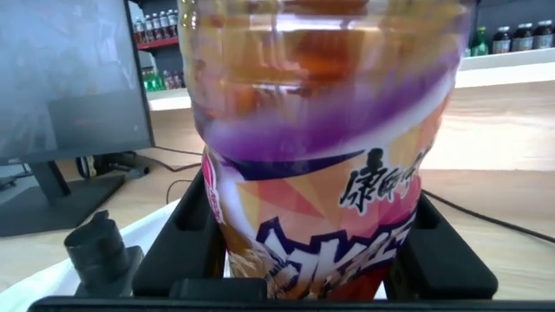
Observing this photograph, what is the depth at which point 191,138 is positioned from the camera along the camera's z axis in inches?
24.61

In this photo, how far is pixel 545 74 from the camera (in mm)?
327

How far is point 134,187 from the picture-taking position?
604 millimetres

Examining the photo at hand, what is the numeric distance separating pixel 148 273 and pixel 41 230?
557 mm

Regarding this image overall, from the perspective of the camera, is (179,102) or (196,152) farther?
(196,152)

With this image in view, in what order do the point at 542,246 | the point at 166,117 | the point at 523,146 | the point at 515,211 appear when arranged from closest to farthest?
the point at 542,246, the point at 515,211, the point at 523,146, the point at 166,117

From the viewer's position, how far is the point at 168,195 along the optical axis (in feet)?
1.80

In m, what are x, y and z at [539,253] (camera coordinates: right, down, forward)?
(0.278, 0.105, 0.295)

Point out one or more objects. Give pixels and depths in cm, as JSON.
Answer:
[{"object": "pump bottle", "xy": [100, 251], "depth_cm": 18.8}]

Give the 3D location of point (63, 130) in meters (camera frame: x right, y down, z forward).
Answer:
(-0.376, -0.042, 0.499)

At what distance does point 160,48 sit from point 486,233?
84.02 inches

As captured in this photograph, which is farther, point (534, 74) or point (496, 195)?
point (496, 195)

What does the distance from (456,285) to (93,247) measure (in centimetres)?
20.6

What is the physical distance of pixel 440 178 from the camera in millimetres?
463

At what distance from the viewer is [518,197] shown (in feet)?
1.28

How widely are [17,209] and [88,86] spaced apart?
30.2cm

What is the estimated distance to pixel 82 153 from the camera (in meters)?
0.50

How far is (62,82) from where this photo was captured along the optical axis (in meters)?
0.49
